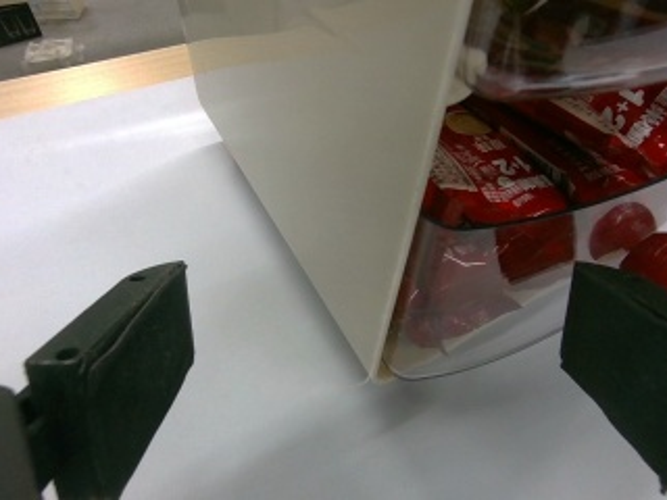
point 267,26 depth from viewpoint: 107 millimeters
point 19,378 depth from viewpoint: 141 millimeters
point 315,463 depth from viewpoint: 127 millimeters
